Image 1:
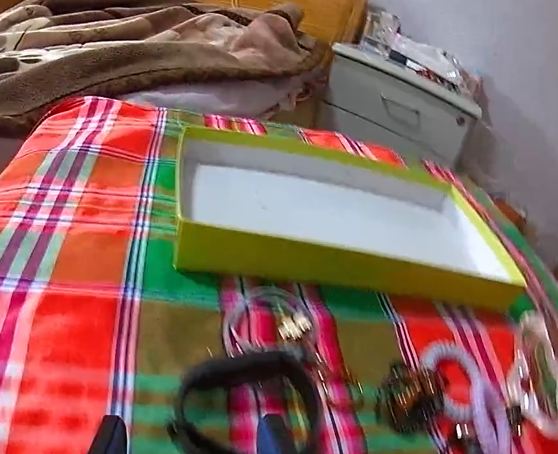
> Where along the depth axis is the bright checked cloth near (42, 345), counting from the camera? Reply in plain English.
Somewhere near 15.0cm.
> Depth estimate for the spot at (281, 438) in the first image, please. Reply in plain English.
9.6cm.
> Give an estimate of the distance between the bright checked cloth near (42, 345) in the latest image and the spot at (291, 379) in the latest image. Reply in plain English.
It's about 11.6cm.
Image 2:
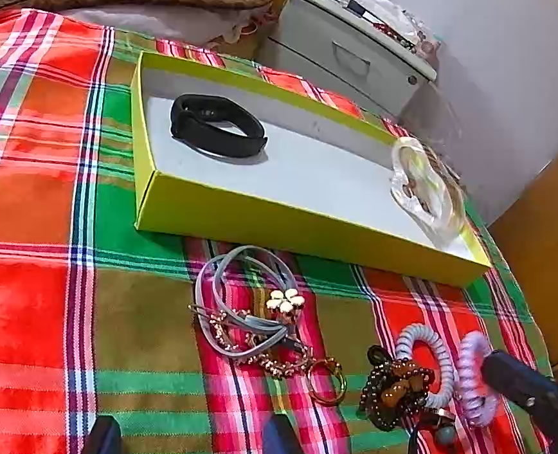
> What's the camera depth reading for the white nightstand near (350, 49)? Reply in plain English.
89.9cm from the camera.
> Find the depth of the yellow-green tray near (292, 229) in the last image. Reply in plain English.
Around 20.0cm.
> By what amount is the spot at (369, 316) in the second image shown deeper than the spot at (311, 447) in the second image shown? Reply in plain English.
7.3cm more distance.
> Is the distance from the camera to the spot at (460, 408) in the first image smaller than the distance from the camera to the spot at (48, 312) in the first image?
No
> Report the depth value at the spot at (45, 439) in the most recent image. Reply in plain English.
Approximately 9.3cm.
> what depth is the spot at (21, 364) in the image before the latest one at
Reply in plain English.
Maybe 13.9cm.
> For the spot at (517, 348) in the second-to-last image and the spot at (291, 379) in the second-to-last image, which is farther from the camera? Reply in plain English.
The spot at (517, 348) in the second-to-last image, I'd say.
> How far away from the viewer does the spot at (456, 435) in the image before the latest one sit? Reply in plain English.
Roughly 17.5cm.
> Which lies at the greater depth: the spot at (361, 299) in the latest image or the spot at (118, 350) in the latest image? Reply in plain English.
Looks like the spot at (361, 299) in the latest image.
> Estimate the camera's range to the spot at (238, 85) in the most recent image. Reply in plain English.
It's about 29.2cm away.
